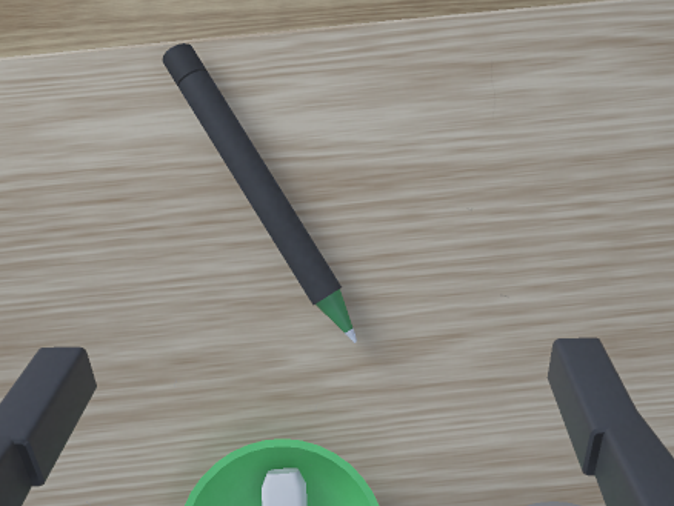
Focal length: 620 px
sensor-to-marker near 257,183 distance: 25.8 centimetres
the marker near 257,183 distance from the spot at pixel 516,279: 11.7 centimetres
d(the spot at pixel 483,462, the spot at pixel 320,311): 9.4 centimetres
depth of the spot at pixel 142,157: 27.6 centimetres
